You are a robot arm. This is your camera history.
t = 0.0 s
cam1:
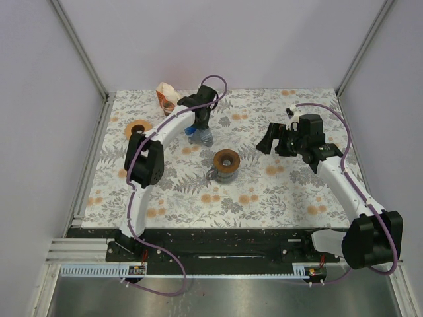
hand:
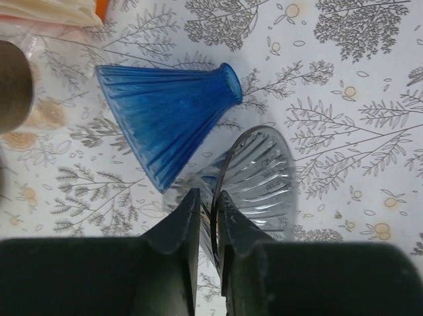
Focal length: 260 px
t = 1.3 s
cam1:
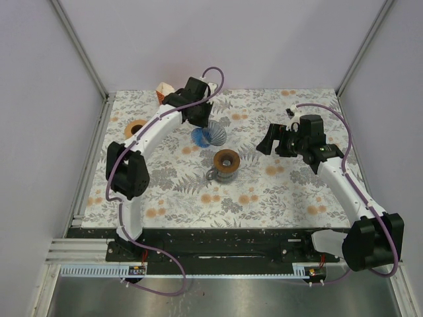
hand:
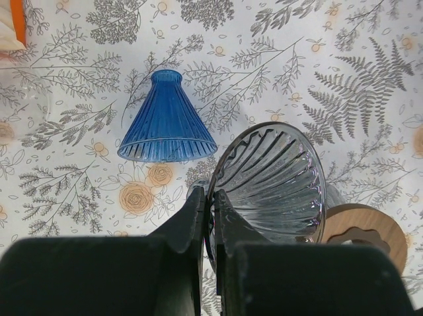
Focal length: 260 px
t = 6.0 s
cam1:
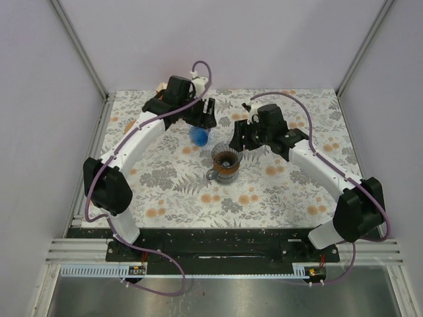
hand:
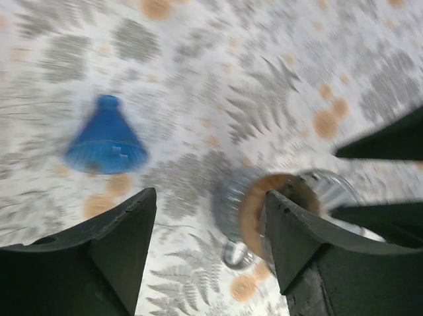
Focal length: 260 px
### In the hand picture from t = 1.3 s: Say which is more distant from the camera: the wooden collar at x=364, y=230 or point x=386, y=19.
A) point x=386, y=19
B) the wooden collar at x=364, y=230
A

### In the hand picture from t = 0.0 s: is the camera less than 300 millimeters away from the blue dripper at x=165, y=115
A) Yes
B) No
A

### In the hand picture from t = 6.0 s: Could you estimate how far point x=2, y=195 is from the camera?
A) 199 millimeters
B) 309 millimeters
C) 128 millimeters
B

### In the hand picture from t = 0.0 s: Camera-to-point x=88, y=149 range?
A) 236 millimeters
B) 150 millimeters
A

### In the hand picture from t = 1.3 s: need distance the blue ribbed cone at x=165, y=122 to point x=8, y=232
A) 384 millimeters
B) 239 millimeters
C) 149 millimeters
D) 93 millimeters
B

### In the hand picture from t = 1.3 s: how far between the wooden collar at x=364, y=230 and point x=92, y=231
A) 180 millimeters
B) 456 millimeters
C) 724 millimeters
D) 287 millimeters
D

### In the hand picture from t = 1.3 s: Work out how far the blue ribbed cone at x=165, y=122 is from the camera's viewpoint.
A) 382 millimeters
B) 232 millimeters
B

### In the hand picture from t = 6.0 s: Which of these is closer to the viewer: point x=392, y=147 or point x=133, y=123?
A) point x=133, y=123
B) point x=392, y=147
B

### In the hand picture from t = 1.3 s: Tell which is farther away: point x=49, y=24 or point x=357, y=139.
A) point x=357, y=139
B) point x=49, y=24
A

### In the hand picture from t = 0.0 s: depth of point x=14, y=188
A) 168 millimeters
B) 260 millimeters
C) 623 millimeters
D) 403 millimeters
B

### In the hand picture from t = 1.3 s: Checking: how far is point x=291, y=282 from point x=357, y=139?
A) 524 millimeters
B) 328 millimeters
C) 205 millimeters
B

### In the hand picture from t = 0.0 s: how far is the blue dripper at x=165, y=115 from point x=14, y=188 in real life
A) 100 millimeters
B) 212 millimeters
B

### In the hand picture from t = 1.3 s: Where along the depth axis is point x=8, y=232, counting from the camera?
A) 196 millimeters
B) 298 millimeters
B

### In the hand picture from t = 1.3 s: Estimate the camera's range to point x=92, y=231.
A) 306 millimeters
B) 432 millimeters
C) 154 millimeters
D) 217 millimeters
A

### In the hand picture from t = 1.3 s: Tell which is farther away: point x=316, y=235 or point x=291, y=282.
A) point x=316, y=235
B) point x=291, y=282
A

